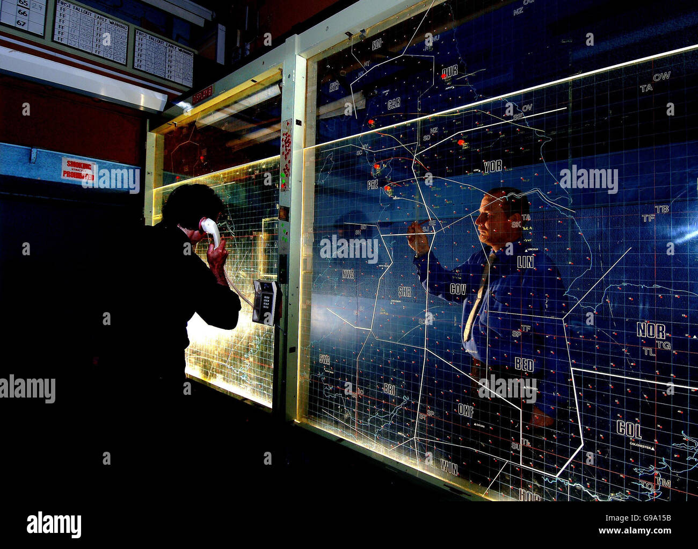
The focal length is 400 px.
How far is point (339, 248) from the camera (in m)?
1.761
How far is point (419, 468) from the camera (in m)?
1.501
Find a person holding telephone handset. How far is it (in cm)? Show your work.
Pixel: (159, 316)
Edge pixels: (125, 448), (190, 183)
Apparent size = sqrt((190 - 125)^2 + (448 - 183)^2) = 273 px
Actual size: about 115.0 cm
Depth = focal length * actual size / apparent size = 400 * 115.0 / 273 = 168.5 cm
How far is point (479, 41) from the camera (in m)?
1.428
